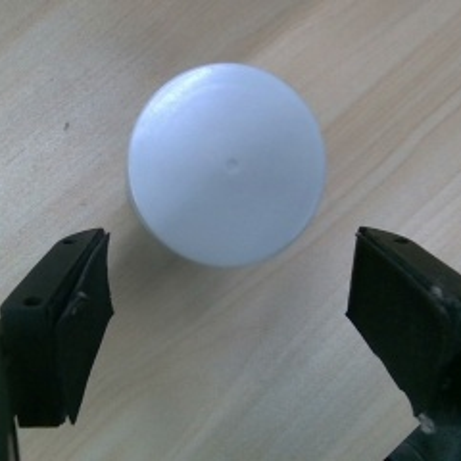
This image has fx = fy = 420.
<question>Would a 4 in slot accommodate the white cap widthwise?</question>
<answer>yep</answer>
